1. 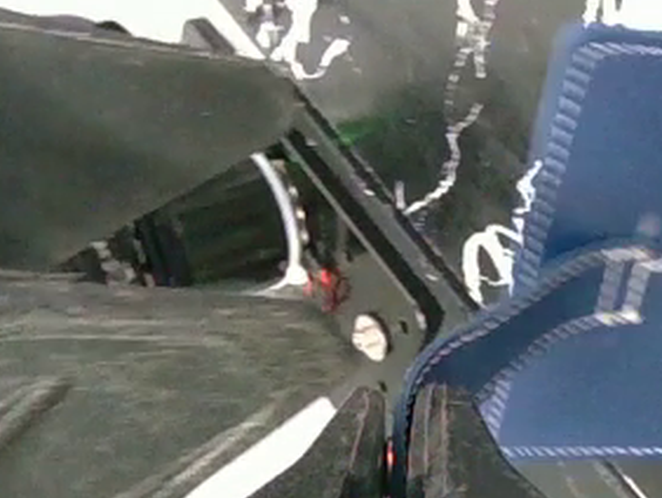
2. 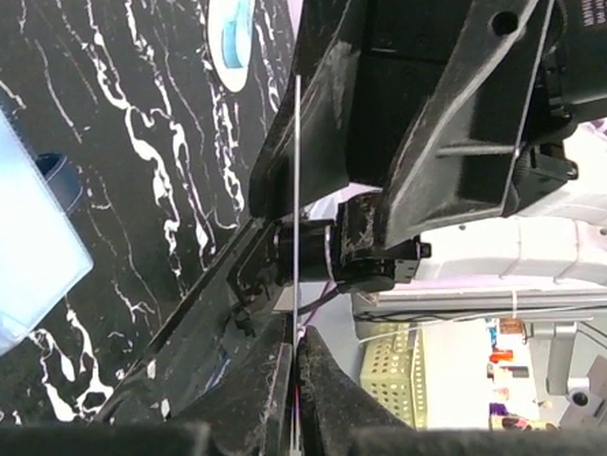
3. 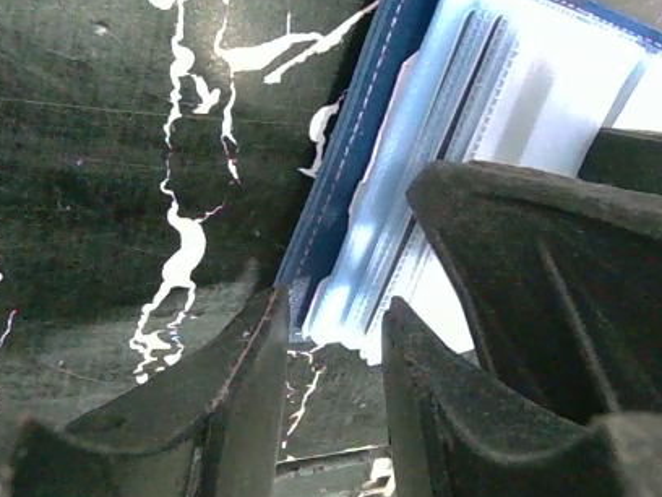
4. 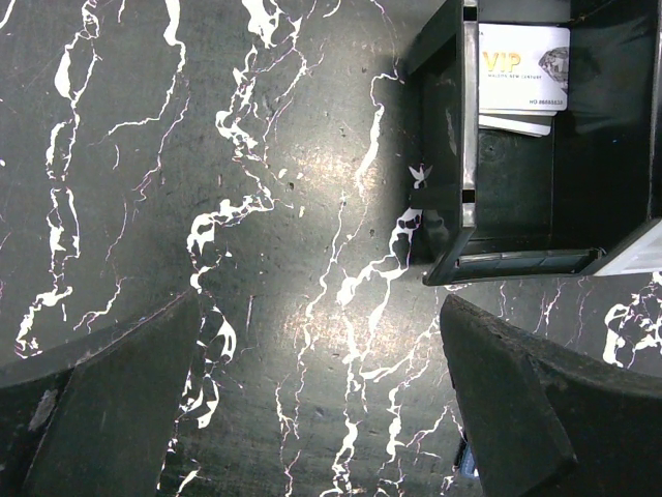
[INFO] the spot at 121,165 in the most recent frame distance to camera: 0.258 metres
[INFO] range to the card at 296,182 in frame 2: 0.156 metres
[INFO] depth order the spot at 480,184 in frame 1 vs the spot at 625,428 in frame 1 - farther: the spot at 480,184 in frame 1
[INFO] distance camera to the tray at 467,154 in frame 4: 0.203 metres
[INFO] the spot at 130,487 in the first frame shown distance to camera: 0.123 metres
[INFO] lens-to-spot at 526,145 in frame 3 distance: 0.157 metres
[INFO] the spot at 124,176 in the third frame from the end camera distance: 0.331 metres
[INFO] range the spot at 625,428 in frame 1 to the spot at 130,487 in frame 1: 0.124 metres
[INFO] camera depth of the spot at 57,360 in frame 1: 0.117 metres
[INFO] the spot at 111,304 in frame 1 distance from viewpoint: 0.122 metres
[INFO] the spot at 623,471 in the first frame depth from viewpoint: 0.279 metres
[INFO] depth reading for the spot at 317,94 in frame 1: 0.371 metres
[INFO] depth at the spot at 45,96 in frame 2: 0.276 metres
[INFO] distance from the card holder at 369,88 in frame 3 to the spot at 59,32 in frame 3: 0.064 metres
